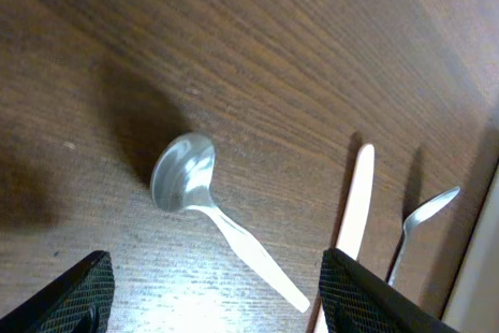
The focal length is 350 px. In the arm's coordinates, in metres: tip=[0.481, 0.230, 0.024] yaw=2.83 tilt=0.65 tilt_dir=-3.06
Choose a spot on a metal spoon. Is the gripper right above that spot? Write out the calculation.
Metal spoon: at (178, 188)
Where the gripper would land: (160, 223)
Gap right in the picture ≈ 0.000 m
Gap up in the picture ≈ 0.016 m
Picture right, in the arm's axes = (cos(yaw), sin(yaw)) = (cos(2.83), sin(2.83)) = (-0.952, 0.307)
Picture up, in the arm's axes = (-sin(yaw), cos(yaw)) = (-0.307, -0.952)
Move = gap right × picture right + gap up × picture up = 0.000 × (-0.952, 0.307) + 0.016 × (-0.307, -0.952) = (-0.005, -0.015) m
Goal = tip + move = (0.481, 0.230) + (-0.005, -0.015) = (0.476, 0.215) m
Length of the move = √((-0.005)² + (-0.015)²) = 0.016 m
Lined up (within 0.02 m)? 0.016 < 0.02, so yes
